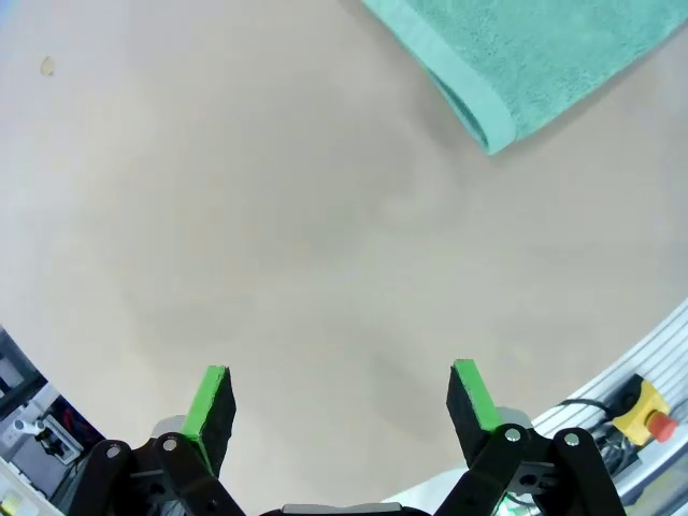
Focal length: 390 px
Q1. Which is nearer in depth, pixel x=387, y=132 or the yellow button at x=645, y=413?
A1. pixel x=387, y=132

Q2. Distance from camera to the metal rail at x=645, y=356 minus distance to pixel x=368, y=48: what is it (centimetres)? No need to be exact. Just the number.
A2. 22

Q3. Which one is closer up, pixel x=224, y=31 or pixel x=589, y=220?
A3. pixel x=224, y=31

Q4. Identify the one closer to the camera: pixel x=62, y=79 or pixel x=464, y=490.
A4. pixel x=464, y=490

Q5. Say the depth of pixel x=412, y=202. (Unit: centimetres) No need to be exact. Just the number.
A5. 24

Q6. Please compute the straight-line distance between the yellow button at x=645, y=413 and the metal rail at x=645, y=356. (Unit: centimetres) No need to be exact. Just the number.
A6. 8

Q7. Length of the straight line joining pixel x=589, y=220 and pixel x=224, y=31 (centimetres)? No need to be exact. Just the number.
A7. 28

